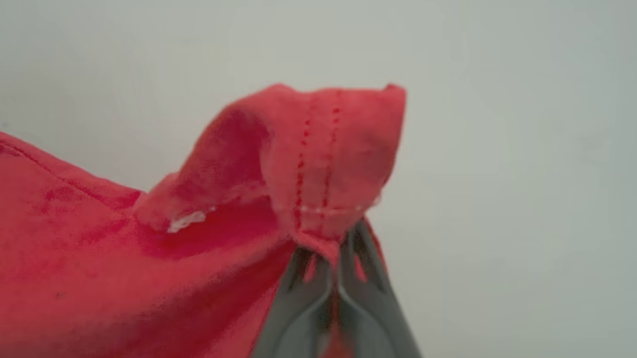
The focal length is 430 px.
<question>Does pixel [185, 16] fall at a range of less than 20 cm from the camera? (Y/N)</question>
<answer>N</answer>
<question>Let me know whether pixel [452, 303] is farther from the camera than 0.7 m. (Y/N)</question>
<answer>N</answer>
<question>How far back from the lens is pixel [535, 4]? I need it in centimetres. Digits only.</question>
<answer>31.5</answer>
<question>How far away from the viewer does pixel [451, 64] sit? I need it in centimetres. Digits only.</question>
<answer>32.3</answer>
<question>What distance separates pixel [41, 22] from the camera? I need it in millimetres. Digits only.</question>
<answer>413</answer>
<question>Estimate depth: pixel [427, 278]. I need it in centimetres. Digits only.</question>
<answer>33.4</answer>
